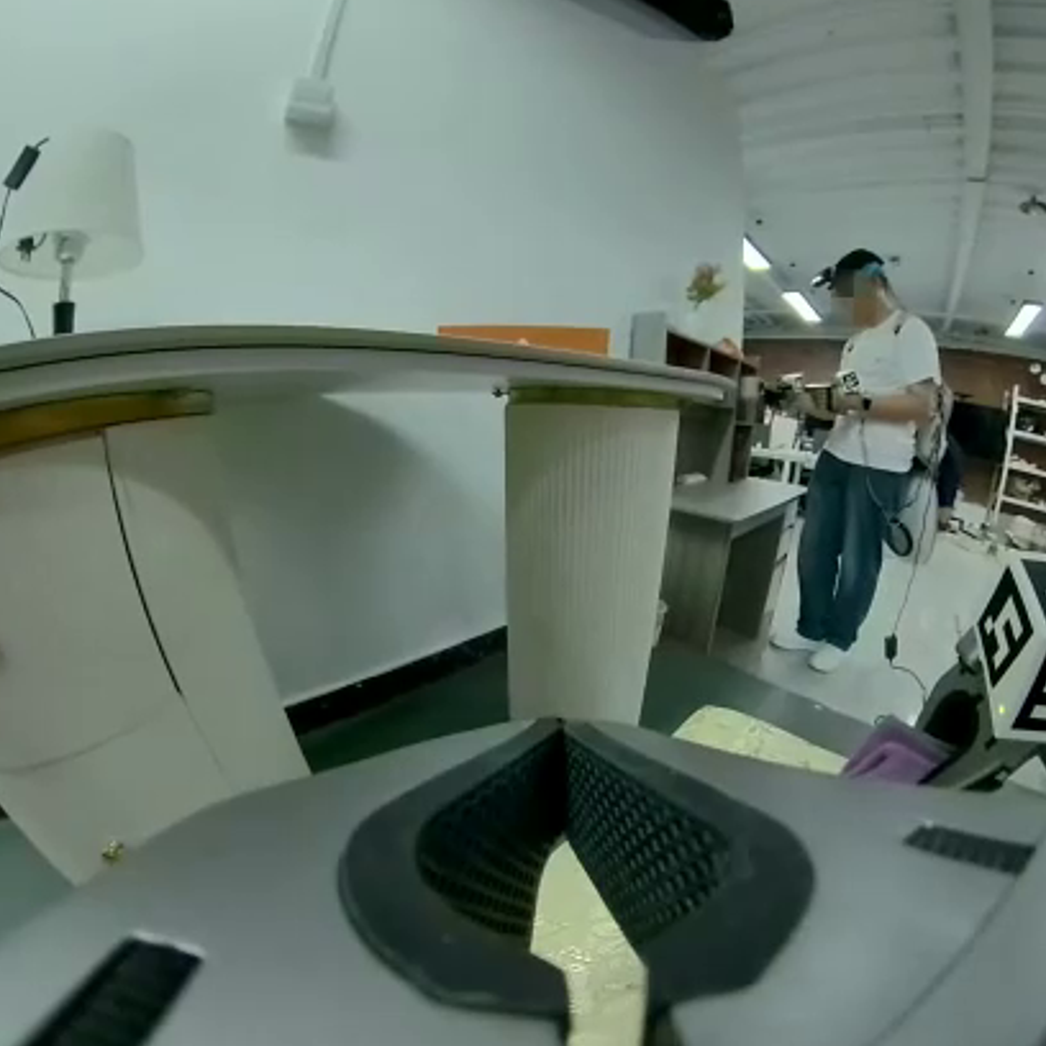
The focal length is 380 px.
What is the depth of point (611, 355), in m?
1.162
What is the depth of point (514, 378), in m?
0.375
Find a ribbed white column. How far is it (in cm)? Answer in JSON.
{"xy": [590, 473], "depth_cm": 52.3}
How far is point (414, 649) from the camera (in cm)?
92.9
